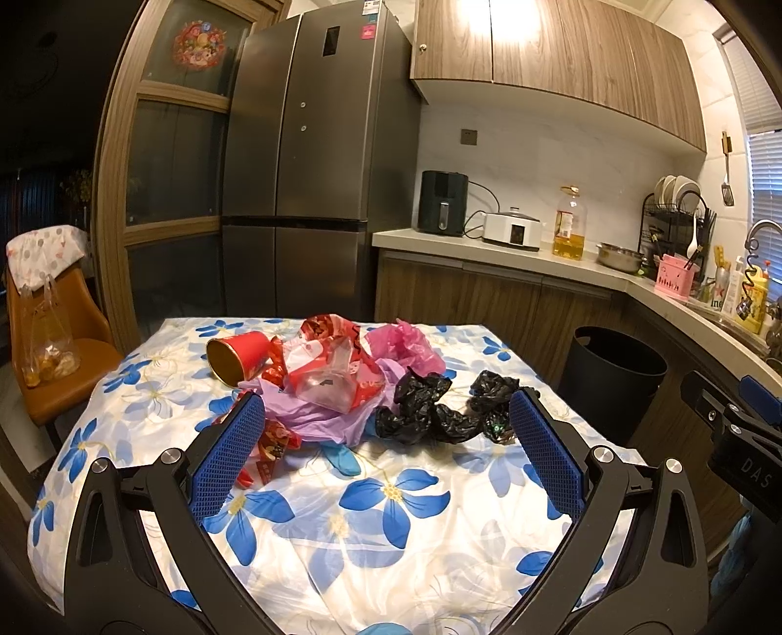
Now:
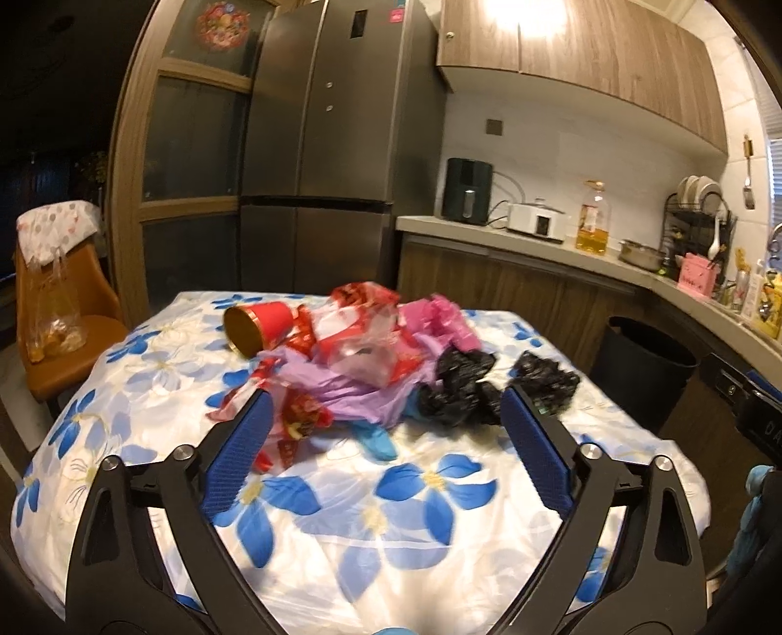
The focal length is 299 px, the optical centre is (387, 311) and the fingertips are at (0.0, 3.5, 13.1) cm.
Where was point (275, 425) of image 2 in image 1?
[253, 449]
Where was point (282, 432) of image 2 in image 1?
[259, 454]
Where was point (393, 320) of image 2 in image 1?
[352, 352]
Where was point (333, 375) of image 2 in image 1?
[301, 403]
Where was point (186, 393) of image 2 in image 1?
[178, 421]
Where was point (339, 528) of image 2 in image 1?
[309, 533]
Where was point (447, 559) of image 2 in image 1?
[402, 560]
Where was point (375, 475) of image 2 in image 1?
[340, 489]
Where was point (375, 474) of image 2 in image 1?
[340, 487]
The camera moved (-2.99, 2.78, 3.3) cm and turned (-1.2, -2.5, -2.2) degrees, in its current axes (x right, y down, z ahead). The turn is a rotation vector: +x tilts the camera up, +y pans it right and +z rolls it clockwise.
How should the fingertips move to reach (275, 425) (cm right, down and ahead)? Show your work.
Same point in image 1: (253, 449)
Lens distortion: too large to triangulate
Depth ≈ 19.7 cm
Right of the camera ≈ -8.2 cm
Down from the camera ≈ 8.4 cm
From the fingertips = (right, down, depth) − fingertips = (-8.2, 8.4, 19.7) − (0.0, 3.5, 13.1) = (-8.2, 4.9, 6.6) cm
Would the fingertips close on that exact spot? no
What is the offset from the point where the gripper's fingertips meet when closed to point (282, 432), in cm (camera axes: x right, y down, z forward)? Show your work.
Same point in image 1: (259, 454)
Lens distortion: too large to triangulate
Depth ≈ 19.7 cm
Right of the camera ≈ -7.7 cm
Down from the camera ≈ 8.9 cm
From the fingertips = (right, down, depth) − fingertips = (-7.7, 8.9, 19.7) − (0.0, 3.5, 13.1) = (-7.7, 5.4, 6.6) cm
Would the fingertips close on that exact spot? no
